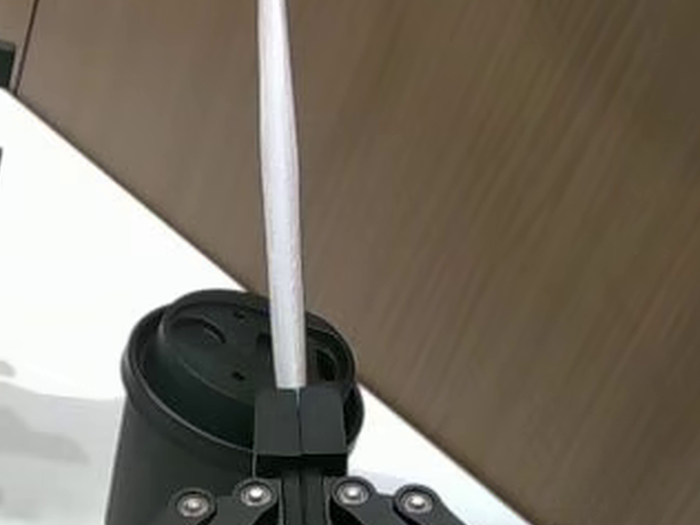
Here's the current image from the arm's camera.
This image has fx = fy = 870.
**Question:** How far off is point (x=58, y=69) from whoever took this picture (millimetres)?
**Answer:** 667

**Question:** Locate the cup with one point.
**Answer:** (x=182, y=453)

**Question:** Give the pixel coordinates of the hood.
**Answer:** Not visible.

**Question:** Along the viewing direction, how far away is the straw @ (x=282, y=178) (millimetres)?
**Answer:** 179

